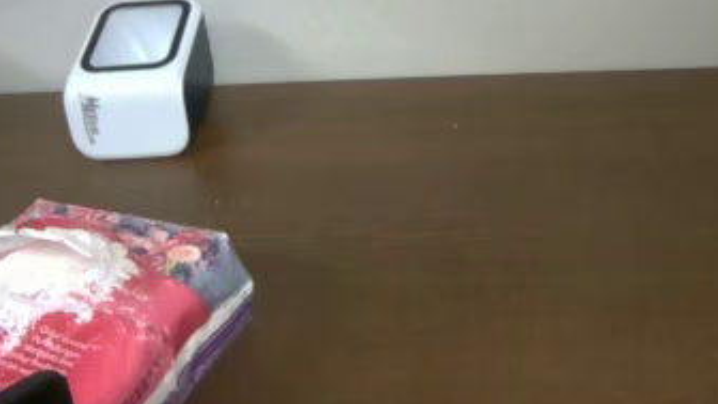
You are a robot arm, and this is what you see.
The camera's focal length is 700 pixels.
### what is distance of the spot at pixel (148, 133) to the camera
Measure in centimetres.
I'd say 52.6 centimetres.

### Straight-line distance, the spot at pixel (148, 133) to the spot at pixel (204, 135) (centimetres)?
About 4.9 centimetres apart.

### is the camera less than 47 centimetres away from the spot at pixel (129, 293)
Yes

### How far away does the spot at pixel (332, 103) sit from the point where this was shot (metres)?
The depth is 0.594 metres.

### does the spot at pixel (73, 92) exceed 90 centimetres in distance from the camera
No

